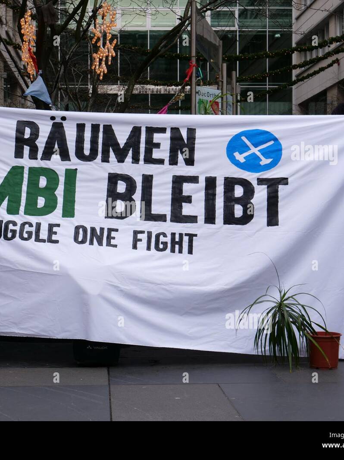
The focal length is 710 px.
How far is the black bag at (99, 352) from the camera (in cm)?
530.1
